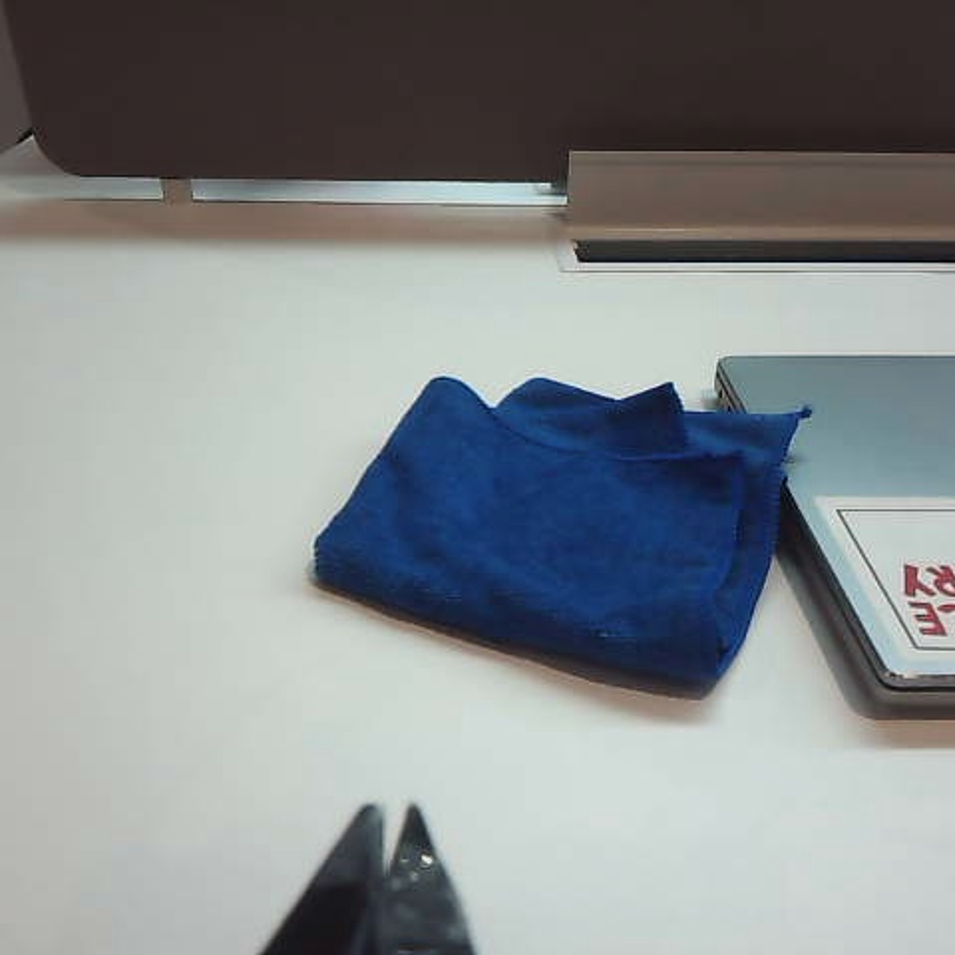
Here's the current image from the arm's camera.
> sideways offset the laptop vs gripper
right by 0.191 m
> Approach-axis distance from fingertips to the laptop, please.
0.249 m
